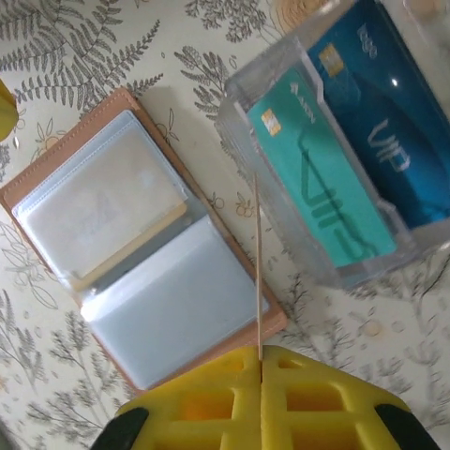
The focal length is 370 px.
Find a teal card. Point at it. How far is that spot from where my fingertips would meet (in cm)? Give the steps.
Where the fingertips would meet: pixel (260, 364), depth ≈ 9.3 cm
Teal card: pixel (300, 144), depth ≈ 16.2 cm
Forward = object depth − fingertip depth = 16.2 − 9.3 = 6.9 cm
Right of the fingertips ≈ 1.8 cm
Down from the fingertips ≈ -7.1 cm
Straight-line distance = √(forward² + right² + down²) = √(6.9² + 1.8² + (-7.1)²) = 10.1 cm
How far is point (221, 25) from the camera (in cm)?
19.4
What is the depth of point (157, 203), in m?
0.20
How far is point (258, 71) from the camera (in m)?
0.18
